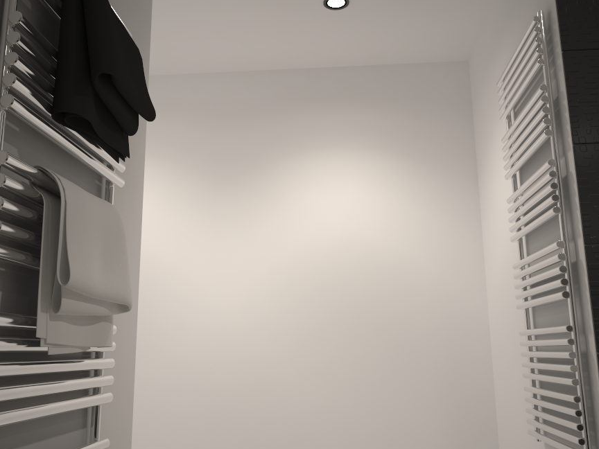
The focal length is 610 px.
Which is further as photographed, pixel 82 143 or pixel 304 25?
pixel 304 25

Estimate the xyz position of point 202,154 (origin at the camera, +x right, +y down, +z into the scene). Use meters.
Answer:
(-0.48, -0.35, 3.03)

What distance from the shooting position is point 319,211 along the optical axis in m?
2.93

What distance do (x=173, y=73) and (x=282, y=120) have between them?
62 cm

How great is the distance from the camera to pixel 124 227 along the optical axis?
1241 mm

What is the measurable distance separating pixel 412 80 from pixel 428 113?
0.63 feet

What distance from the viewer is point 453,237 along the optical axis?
285cm

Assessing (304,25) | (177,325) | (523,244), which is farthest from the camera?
(177,325)

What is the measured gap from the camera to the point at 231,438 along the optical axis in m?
2.76

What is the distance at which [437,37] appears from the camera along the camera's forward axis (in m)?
2.79

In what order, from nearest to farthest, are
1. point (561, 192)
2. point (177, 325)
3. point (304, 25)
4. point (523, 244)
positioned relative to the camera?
point (561, 192)
point (523, 244)
point (304, 25)
point (177, 325)

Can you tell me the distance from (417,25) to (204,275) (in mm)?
1492

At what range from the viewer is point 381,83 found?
119 inches

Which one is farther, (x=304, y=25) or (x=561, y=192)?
(x=304, y=25)

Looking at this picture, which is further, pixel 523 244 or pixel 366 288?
pixel 366 288

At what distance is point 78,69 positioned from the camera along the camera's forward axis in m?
1.05

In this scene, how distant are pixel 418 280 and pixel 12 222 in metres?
2.11

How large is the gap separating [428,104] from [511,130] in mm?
919

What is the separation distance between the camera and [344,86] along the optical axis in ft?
9.99

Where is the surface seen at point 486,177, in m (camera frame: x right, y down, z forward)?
(0.83, -0.21, 2.73)

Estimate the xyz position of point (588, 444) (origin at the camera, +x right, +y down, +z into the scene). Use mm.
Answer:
(743, 564, 1591)

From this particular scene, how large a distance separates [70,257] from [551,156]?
1.45 metres

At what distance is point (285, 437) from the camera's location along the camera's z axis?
2737 millimetres
